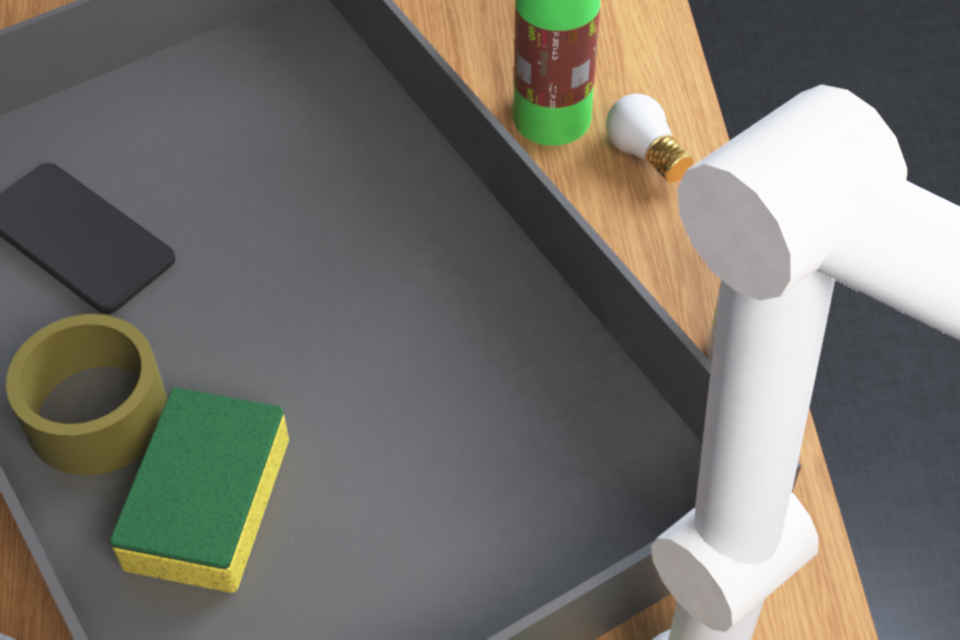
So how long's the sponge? Approx. 119 millimetres.
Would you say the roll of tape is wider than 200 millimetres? Nope.
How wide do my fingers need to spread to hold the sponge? Approx. 80 millimetres.
